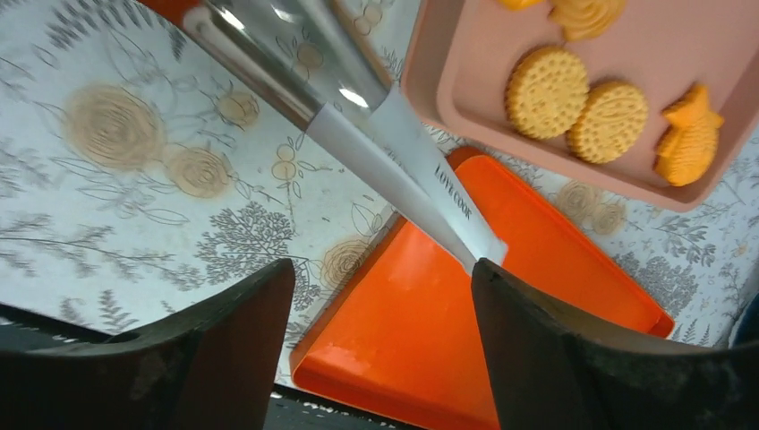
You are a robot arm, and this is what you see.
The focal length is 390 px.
Would it be wrong to say the part of the salmon-pink rectangular tray at pixel x=676, y=44 is in the left half of the picture? yes
With the gripper at the image centre, which of its sides is less likely to bump the cookie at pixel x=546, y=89, right or left? left
Were the cookie exchanged with an item placed at the very middle of the picture, in which direction, right or left, would the cookie be carried? left
